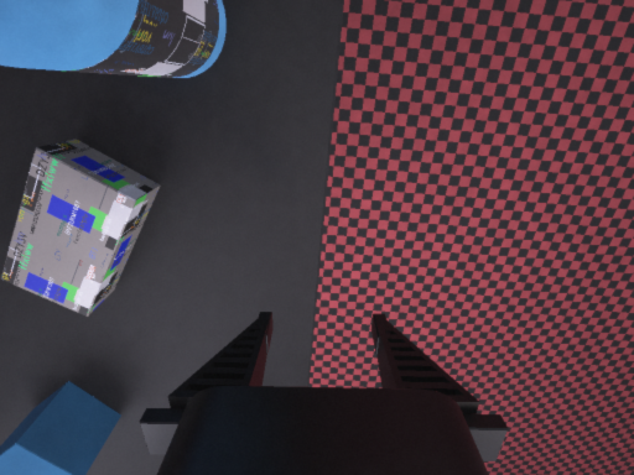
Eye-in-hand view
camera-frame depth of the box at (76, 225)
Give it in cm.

21.2 cm

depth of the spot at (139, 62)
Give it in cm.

13.2 cm

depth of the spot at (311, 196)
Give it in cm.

24.1 cm

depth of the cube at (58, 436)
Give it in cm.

28.7 cm

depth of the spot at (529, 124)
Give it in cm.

100.6 cm

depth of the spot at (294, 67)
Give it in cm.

20.6 cm

